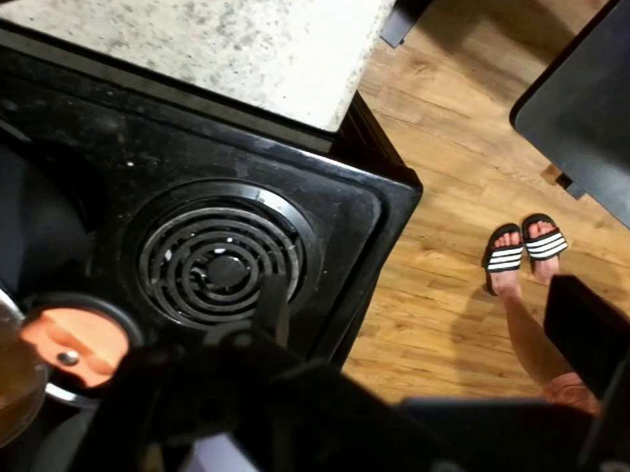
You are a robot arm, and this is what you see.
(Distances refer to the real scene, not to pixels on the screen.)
Query: distance from point (423, 128) to point (372, 141)?
Result: Somewhere around 100.0 cm.
Query: At what distance from the camera does point (372, 141) appear?
Result: Approximately 48.3 cm.
Query: Where along the depth axis is point (160, 52), counting from the camera?
Result: Point (160, 52) sits about 39.9 cm away.
Query: Could you tell me how far apart point (324, 91) and point (537, 117) really are?
Result: Looks like 22.4 cm.
Query: What depth does the camera see point (111, 109) at?
Result: I'd estimate 37.4 cm.
